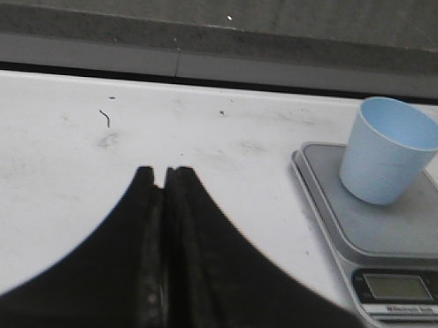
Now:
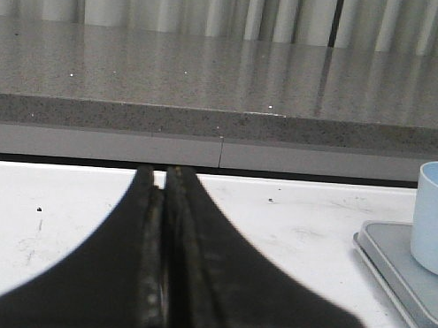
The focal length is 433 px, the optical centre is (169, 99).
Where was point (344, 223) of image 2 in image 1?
[286, 137]
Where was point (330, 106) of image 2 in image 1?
[289, 16]
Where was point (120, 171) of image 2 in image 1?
[76, 79]
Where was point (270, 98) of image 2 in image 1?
[230, 5]
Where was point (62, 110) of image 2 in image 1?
[10, 17]
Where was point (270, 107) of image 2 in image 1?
[229, 18]
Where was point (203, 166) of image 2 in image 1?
[159, 75]
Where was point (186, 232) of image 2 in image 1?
on the gripper
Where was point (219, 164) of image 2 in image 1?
[175, 74]
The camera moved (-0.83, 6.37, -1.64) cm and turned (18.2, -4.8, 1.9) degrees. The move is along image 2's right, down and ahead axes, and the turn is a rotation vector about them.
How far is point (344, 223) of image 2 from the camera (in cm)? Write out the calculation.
Same point in image 1: (286, 137)
Lens distortion: small
Without the rotation = (286, 137) rotated by (-18.2, 4.8, -1.9) degrees = (342, 283)
Shift in y = 283 − 223 = 60 px
Pixels from centre = 283 − 99 = 184 px
Depth = (focal length × move down − pixels from centre × move ahead) / shift = (433 × 6.37 − 184 × (-1.64)) / 60 = (2758.21 − (-301.76)) / 60 = 3059.97 / 60 = 51.0 cm
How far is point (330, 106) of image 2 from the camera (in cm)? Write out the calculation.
Same point in image 1: (289, 16)
Lens distortion: small
Without the rotation = (289, 16) rotated by (-18.2, 4.8, -1.9) degrees = (327, 150)
Shift in y = 150 − 106 = 44 px
Pixels from centre = 150 − 99 = 51 px
Depth = (focal length × move down − pixels from centre × move ahead) / shift = (433 × 6.37 − 51 × (-1.64)) / 44 = (2758.21 − (-83.64)) / 44 = 2841.85 / 44 = 64.6 cm
